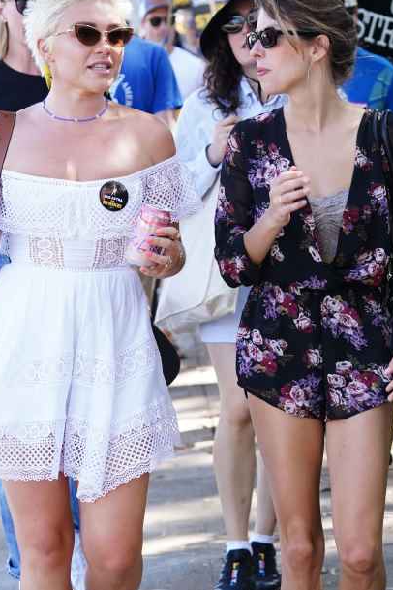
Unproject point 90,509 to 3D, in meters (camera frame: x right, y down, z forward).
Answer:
(-0.29, 0.58, 4.68)

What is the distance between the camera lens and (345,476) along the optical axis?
4587 mm

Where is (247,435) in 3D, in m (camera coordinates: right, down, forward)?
(0.18, 0.49, 6.06)

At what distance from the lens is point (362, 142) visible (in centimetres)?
460

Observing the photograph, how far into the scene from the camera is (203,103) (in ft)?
20.3

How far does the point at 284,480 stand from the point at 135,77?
312cm

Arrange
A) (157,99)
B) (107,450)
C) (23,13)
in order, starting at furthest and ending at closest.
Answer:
(157,99)
(23,13)
(107,450)

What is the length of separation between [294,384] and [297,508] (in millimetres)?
337

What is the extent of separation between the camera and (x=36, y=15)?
187 inches

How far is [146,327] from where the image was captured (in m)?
4.73

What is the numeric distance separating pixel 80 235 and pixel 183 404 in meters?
5.35

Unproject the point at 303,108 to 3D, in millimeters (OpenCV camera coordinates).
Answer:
(289, -503, 4685)

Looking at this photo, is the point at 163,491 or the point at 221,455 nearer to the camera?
the point at 221,455

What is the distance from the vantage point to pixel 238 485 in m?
6.15

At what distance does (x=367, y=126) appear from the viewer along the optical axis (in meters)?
4.62

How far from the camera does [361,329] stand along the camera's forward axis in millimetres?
4615

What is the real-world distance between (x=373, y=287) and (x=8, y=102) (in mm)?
1829

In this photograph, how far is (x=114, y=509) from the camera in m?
4.67

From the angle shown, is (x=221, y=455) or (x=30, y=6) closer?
(x=30, y=6)

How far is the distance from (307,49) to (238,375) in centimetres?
90

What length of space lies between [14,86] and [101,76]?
1.34m

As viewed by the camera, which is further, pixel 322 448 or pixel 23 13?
pixel 23 13

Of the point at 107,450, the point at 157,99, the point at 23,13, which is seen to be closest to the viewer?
the point at 107,450
